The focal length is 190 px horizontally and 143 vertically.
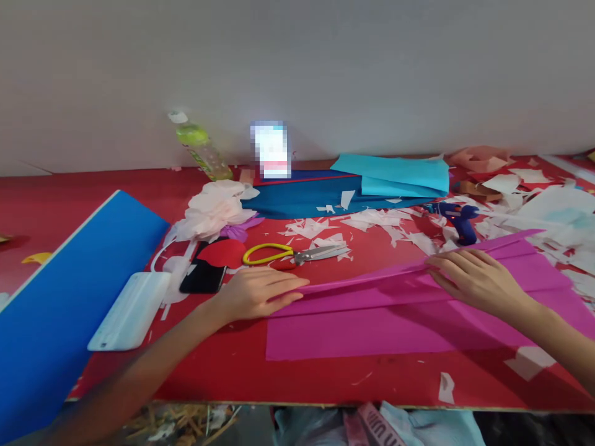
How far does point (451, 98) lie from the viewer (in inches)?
18.75

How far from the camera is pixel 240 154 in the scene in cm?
56.8

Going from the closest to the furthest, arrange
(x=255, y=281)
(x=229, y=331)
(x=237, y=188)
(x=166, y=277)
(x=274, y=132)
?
(x=255, y=281) → (x=229, y=331) → (x=166, y=277) → (x=274, y=132) → (x=237, y=188)

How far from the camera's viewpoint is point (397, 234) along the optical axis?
0.39 metres

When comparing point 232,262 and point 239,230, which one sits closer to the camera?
point 232,262

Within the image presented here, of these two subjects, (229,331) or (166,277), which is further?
(166,277)

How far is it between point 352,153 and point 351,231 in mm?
297

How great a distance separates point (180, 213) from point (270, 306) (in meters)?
0.44

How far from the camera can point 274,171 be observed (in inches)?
20.01

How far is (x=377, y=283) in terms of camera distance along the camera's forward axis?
1.063 feet

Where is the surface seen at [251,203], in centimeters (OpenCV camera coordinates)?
(-11.0, -6.2, 48.0)

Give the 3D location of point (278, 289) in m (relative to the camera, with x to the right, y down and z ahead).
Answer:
(-0.023, 0.110, 0.242)

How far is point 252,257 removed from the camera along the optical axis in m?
0.40

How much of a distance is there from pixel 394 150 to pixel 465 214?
302 millimetres

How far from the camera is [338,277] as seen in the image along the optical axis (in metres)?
0.34

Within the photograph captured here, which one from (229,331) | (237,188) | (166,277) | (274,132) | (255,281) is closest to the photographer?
(255,281)

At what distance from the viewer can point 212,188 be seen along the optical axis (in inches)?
19.28

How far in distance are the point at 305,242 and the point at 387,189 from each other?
25.9 centimetres

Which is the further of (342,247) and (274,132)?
(274,132)

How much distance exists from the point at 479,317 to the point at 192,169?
82.5 cm

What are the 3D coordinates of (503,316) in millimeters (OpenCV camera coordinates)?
(245, 148, 211)

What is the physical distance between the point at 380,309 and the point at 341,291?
6.8 cm

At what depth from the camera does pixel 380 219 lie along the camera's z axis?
0.42 m
